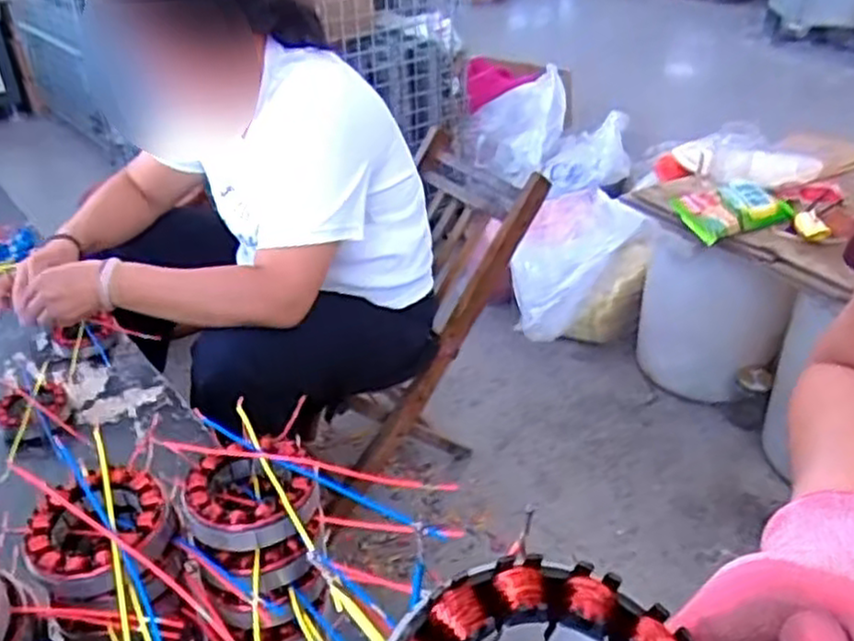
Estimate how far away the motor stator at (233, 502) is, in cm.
49.5
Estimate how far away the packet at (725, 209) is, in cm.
147.3
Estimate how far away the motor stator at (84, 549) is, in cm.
48.0
